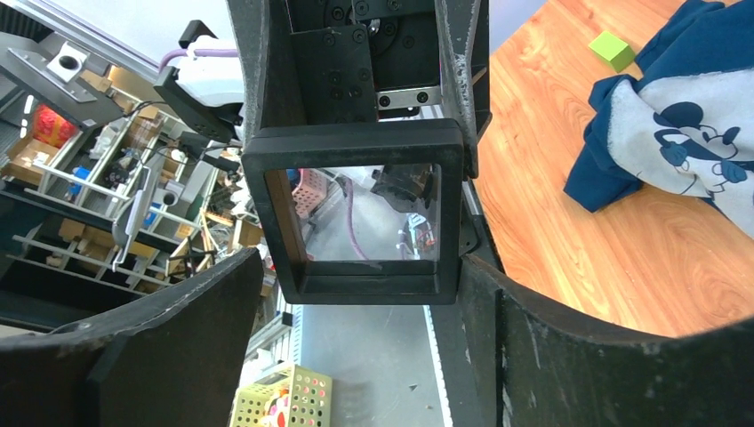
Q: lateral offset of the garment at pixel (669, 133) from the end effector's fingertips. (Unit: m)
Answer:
I'd say 0.245 m right.
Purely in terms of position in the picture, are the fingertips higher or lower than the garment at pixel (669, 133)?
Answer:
The fingertips are lower in the picture.
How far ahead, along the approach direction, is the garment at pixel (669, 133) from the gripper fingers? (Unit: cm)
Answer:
Roughly 16.3 cm.
